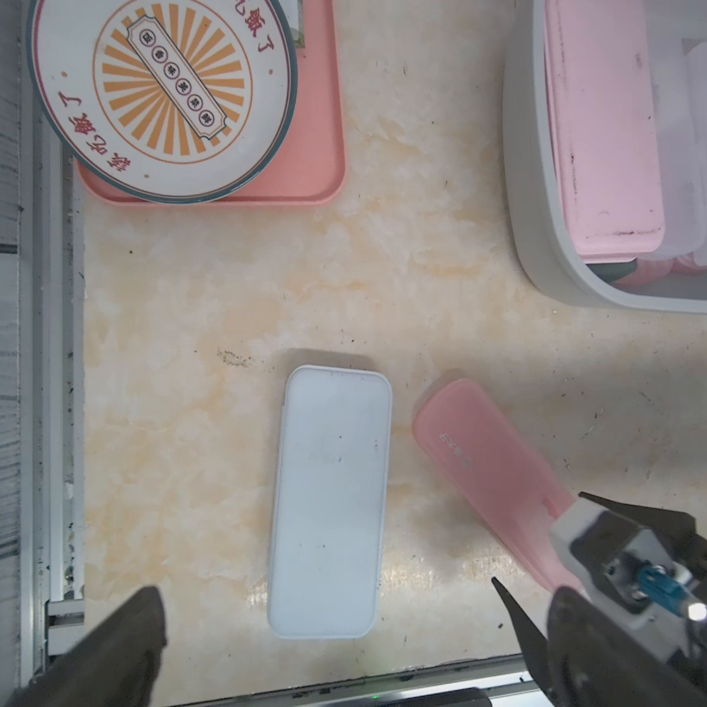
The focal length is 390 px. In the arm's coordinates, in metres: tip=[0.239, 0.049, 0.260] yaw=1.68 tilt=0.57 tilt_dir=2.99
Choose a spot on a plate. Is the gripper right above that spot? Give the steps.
Plate: at (167, 84)
Spot straight below the gripper: (298, 462)
Error right in the picture ≈ -0.109 m
Error up in the picture ≈ 0.293 m
Picture right, in the arm's axes = (cos(yaw), sin(yaw)) = (cos(1.68), sin(1.68)) = (-0.109, 0.994)
Picture up, in the arm's axes = (-sin(yaw), cos(yaw)) = (-0.994, -0.109)
Move = error right * picture right + error up * picture up = -0.109 * (-0.109, 0.994) + 0.293 * (-0.994, -0.109) = (-0.279, -0.140) m
Goal = tip + move = (0.239, 0.049) + (-0.279, -0.140) = (-0.040, -0.091) m
Distance to move = sqrt((-0.279)^2 + (-0.140)^2) = 0.312 m
Lined up (within 0.02 m)? 0.312 >= 0.02, so no
